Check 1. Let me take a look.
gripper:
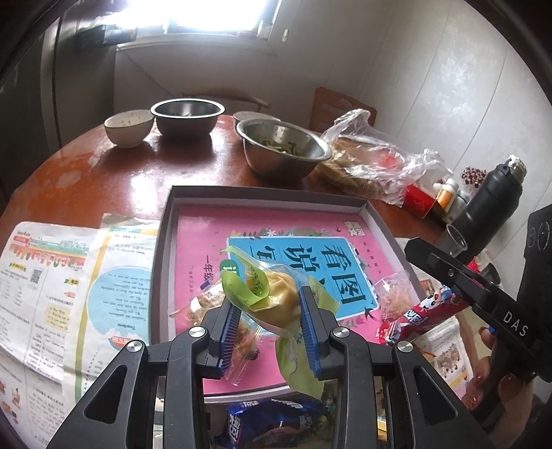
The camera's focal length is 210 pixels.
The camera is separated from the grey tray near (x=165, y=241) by 19.7cm.
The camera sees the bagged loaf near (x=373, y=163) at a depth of 33.9cm.
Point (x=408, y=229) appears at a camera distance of 38.9cm.
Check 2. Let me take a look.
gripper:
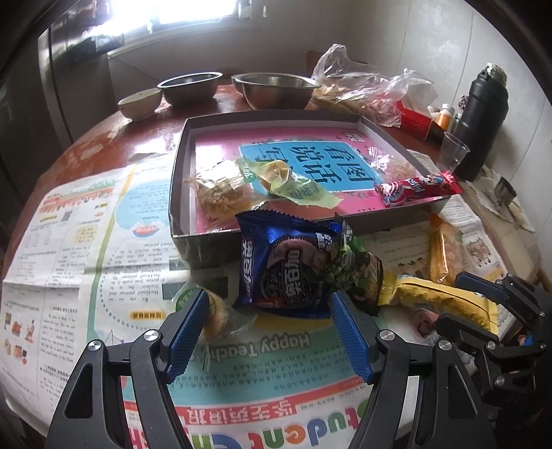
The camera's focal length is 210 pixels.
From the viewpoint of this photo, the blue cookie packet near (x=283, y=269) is 12.3cm away.
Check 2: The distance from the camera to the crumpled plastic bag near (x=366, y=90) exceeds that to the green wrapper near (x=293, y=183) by 12.2cm.
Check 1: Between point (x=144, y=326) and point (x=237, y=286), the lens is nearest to point (x=237, y=286).
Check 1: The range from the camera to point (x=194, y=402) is 4.4cm.
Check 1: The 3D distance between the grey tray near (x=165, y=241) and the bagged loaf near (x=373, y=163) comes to 35.2cm.
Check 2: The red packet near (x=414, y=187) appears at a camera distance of 18.5cm.
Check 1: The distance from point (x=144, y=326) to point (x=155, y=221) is 13.3cm.
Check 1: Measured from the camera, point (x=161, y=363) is 6.2cm away.
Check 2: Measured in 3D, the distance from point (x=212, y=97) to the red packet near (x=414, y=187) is 49.9cm.
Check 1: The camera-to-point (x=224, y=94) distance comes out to 98.7cm.
